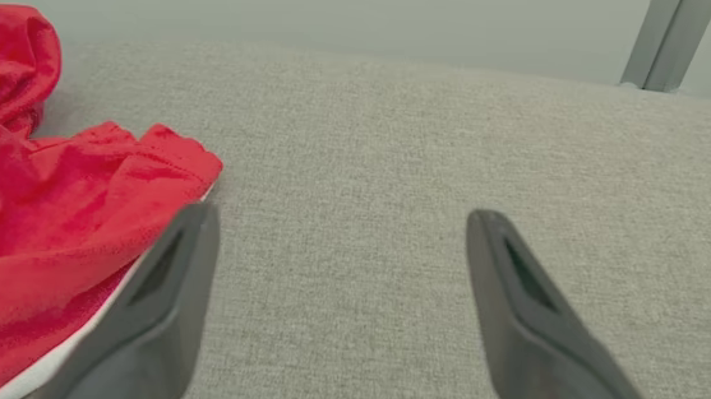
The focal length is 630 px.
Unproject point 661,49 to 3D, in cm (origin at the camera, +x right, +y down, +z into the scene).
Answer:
(35.5, -17.5, 73.7)

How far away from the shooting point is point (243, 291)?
23.8 cm

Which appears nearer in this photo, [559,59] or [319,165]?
[319,165]

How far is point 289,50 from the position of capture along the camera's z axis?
1.439 ft

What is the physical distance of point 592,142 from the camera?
0.36 m

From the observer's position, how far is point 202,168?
26.7 centimetres

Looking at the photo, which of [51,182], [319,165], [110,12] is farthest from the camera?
[110,12]

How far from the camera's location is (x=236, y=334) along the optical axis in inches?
8.70

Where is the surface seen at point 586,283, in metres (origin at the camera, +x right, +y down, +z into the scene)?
(0.094, 0.035, 0.259)

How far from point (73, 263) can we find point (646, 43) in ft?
2.33

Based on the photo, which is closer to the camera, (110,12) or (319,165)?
(319,165)

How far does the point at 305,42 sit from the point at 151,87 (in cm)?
40.1

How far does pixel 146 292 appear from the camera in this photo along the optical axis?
81 mm

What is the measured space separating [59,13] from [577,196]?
2.192ft

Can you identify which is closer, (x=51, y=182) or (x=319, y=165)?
(x=51, y=182)

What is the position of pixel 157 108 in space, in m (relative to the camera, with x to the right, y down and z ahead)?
(-0.111, -0.051, 0.342)

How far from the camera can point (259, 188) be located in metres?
0.29

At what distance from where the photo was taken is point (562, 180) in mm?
320

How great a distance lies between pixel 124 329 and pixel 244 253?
7.10 inches

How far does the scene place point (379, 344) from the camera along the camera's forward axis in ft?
0.73

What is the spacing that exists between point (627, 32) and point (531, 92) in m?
0.38

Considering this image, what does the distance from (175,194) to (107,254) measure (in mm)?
42

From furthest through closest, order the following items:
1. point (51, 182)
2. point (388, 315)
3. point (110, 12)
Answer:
1. point (110, 12)
2. point (51, 182)
3. point (388, 315)
